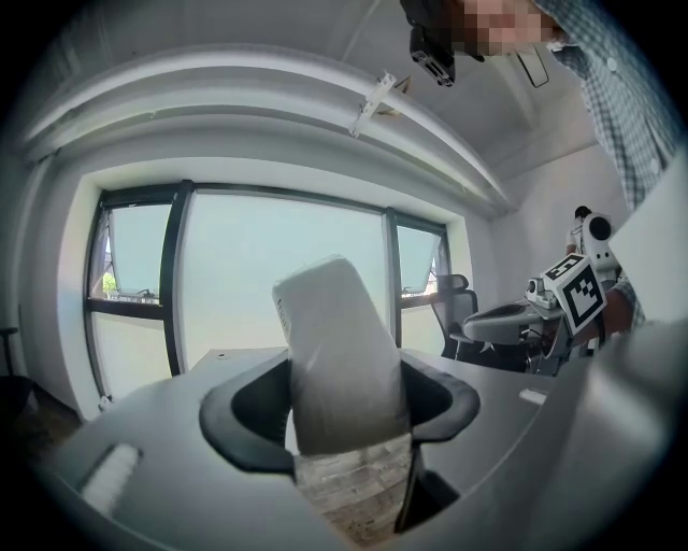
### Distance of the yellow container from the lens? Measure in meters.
yellow container not visible

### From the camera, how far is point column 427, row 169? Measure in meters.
1.17

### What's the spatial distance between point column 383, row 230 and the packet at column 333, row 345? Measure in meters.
1.53

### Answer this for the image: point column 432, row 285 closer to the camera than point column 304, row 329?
nope

